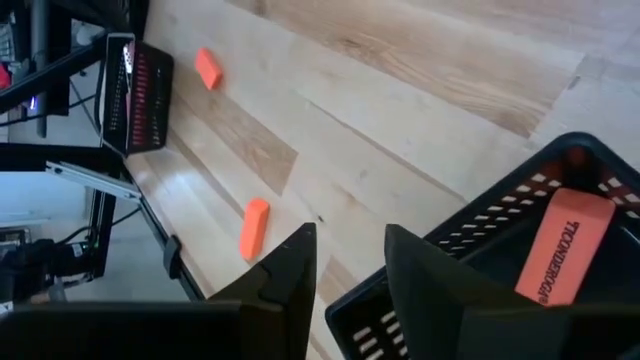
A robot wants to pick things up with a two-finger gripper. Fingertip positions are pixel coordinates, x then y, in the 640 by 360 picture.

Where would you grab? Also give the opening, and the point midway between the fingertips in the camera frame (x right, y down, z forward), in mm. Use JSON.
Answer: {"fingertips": [[239, 223], [275, 236]], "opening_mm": 59, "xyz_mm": [-63, 47, 319]}

